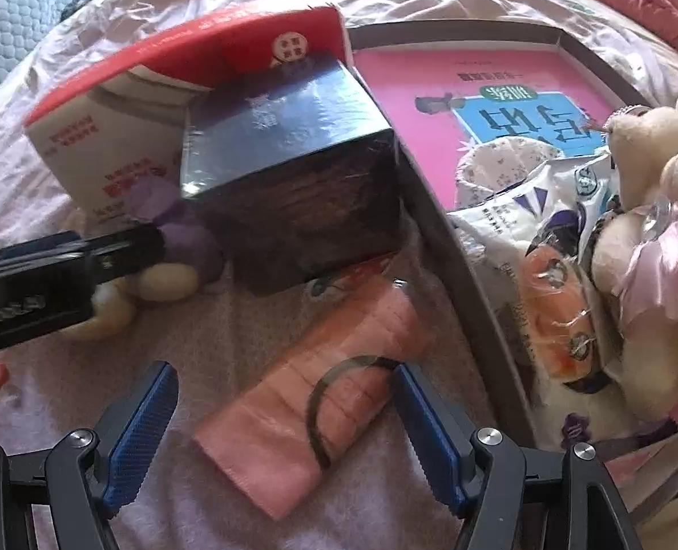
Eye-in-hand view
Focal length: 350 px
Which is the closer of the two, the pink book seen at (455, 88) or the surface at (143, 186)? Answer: surface at (143, 186)
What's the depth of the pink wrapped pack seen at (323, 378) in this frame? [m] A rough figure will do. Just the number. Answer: 0.11
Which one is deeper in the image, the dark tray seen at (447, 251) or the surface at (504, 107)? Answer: surface at (504, 107)
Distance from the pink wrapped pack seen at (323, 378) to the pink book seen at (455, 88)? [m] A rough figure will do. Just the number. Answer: 0.20
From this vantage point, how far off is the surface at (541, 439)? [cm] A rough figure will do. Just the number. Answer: 9
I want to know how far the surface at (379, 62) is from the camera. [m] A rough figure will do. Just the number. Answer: 0.21
